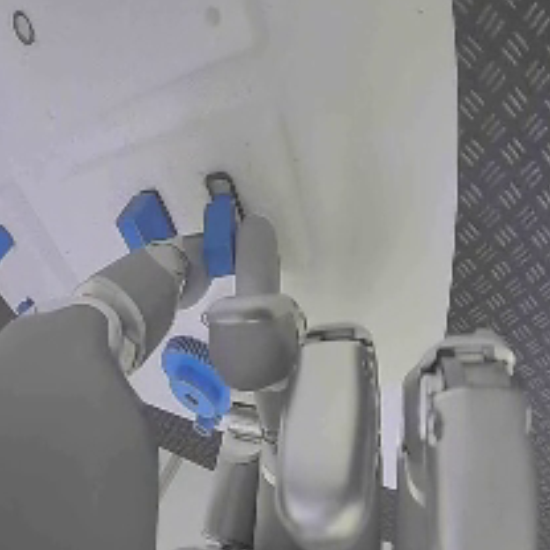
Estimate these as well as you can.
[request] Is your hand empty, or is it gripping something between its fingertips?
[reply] Gripping something
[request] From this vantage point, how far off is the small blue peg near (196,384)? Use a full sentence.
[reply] Seen from the camera, the small blue peg near (196,384) lies at a depth of 0.207 m.
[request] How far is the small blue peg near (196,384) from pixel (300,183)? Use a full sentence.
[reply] Pixel (300,183) lies at a distance from the small blue peg near (196,384) of about 0.127 m.
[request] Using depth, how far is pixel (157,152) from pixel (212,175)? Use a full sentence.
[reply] distance from pixel (157,152) to pixel (212,175) is roughly 0.025 m
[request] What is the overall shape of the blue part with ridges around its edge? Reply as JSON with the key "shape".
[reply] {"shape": "round"}
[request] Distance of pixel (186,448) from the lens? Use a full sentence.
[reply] The camera is separated from pixel (186,448) by 0.392 m.
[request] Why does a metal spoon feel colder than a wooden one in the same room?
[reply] Metal conducts heat away from your skin faster than wood does.
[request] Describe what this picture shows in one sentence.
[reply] Your grey robotic hand is pinching a small blue object over a white surface, with other blue parts nearby and a dark textured metal-look surface to the right.
